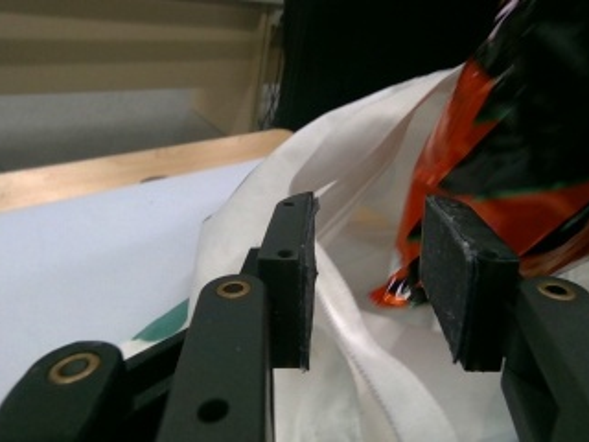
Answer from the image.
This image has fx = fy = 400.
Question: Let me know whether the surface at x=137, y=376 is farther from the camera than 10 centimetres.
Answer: No.

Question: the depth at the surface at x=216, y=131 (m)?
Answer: About 2.151 metres.

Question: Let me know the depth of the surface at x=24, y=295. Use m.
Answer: About 0.283 metres.

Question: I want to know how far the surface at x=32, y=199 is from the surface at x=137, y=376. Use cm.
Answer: About 39.5 centimetres.

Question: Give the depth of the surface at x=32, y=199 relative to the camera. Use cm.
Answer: About 39.3 centimetres.

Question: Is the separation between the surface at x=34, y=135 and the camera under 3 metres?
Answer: Yes.

